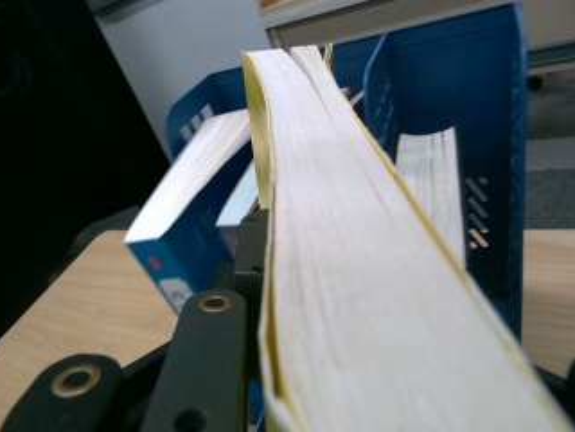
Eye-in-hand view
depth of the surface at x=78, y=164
168.2 cm.
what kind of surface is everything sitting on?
Light wood tabletop
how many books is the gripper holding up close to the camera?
One
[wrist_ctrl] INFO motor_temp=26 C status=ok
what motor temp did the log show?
The log showed a motor temp of 26 C.
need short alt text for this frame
Gripper holding a book near a blue organizer
